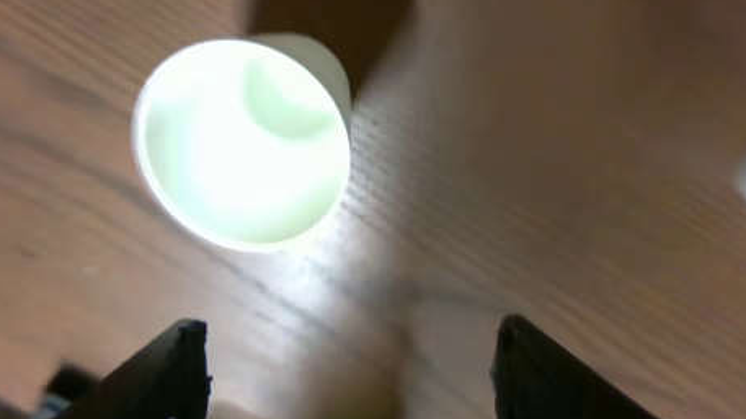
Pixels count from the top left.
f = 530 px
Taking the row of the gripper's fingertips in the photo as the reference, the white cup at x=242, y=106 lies above it.
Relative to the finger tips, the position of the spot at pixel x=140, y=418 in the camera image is lower.
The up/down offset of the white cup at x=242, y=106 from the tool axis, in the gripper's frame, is 2.2 cm down.
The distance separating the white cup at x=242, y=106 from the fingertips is 18.8 cm.
